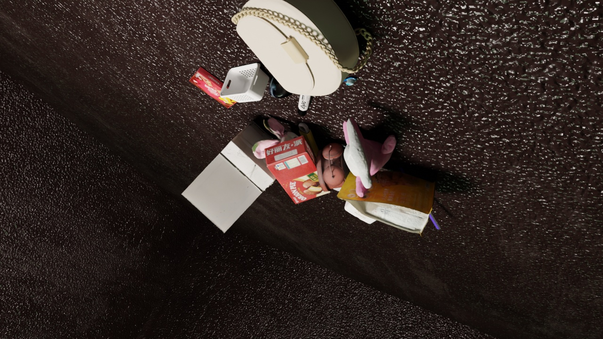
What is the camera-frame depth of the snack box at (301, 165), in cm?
120.2
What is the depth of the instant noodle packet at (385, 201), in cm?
108.3
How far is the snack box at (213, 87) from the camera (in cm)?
120.5
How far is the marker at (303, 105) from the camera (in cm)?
103.0
